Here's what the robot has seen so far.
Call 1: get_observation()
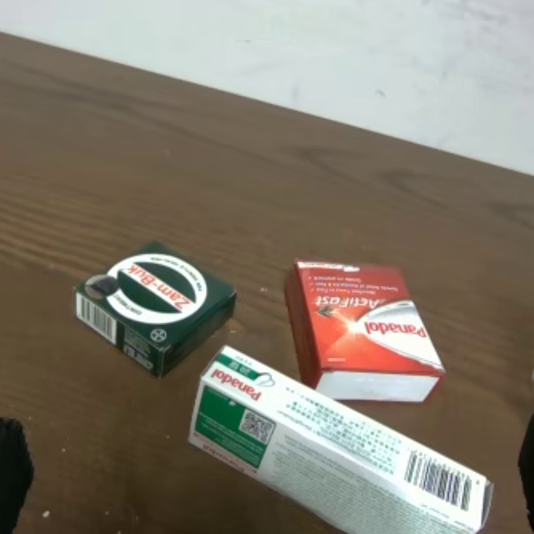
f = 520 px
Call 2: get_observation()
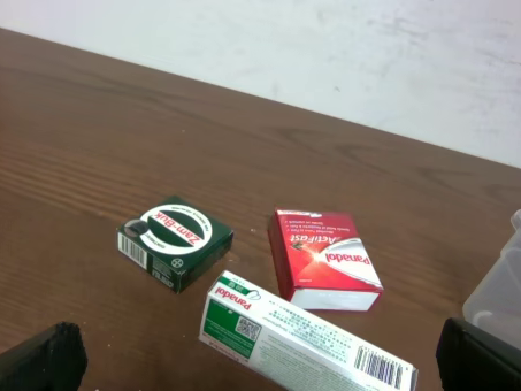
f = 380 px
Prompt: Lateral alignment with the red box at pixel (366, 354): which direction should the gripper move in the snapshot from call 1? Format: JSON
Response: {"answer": "right"}

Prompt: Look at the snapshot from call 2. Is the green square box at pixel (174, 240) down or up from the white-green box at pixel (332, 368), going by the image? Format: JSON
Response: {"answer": "up"}

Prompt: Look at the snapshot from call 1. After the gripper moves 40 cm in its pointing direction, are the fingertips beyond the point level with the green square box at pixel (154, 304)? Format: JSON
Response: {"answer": true}

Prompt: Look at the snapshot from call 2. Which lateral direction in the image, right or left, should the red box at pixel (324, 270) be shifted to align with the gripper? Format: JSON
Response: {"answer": "left"}

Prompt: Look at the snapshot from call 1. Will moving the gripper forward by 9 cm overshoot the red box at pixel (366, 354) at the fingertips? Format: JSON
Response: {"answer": false}

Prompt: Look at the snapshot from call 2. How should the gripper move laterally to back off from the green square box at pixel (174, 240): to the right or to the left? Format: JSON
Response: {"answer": "right"}

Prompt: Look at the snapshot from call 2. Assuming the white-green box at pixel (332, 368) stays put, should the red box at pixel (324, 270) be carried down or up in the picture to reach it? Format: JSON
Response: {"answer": "down"}

